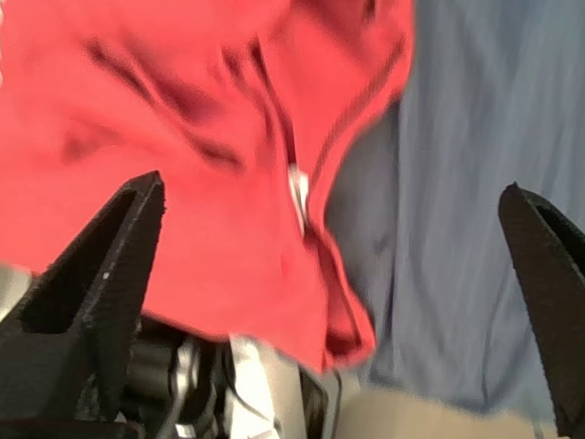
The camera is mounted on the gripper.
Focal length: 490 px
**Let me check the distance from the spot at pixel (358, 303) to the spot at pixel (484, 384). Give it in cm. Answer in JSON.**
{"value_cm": 8.6}

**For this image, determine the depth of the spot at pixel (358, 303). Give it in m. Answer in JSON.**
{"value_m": 0.258}

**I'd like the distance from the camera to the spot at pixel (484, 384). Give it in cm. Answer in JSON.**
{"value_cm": 27.1}

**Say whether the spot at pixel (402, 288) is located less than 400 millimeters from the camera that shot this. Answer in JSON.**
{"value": true}

